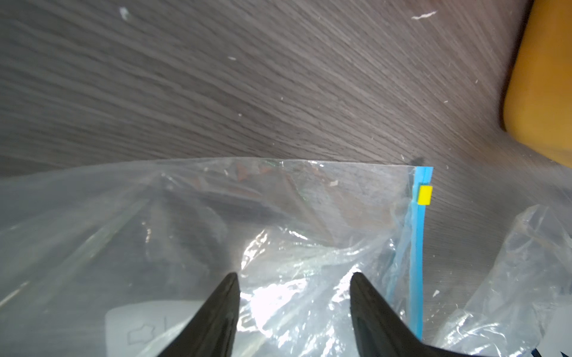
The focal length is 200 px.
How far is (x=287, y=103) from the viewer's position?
97 millimetres

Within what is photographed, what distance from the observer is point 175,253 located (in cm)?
9.0

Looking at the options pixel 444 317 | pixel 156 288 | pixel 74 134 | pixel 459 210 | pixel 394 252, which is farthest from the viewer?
pixel 444 317

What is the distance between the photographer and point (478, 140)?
180mm

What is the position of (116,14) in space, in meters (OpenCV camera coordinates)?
(-0.058, -0.049, 0.066)

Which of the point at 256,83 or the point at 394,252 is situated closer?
the point at 256,83

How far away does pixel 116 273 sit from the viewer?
81mm

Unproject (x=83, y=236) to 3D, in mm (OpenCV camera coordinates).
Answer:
(-78, 23, 75)

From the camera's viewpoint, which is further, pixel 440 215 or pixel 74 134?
pixel 440 215

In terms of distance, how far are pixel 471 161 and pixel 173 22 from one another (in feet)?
0.777

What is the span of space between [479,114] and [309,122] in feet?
0.549

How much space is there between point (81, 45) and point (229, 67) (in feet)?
0.152

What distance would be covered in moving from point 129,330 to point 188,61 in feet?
0.363

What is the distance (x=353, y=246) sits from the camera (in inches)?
5.49

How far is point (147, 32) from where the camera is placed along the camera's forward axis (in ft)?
0.231

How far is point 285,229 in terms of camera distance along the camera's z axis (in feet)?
0.370

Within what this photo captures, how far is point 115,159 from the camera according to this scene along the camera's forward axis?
7.4 centimetres
